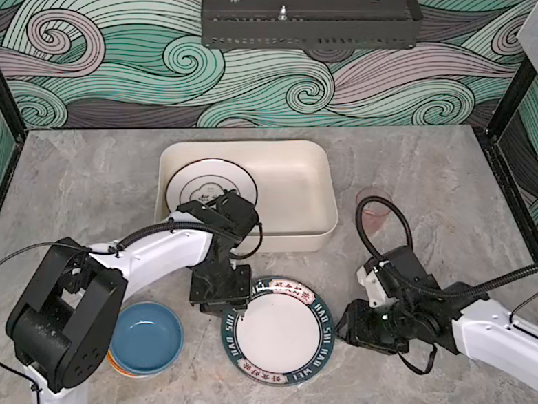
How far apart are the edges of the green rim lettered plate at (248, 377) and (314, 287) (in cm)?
20.1
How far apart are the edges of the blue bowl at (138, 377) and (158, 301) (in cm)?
12.0
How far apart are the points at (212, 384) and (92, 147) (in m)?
0.635
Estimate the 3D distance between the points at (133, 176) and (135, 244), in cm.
60.0
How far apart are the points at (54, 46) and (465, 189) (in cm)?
98.3
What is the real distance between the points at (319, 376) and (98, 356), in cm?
46.8
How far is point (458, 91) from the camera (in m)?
1.222
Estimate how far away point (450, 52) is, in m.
1.147
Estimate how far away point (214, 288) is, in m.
0.792
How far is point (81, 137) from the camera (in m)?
1.246
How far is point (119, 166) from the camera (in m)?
1.180
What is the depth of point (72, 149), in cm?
121.3
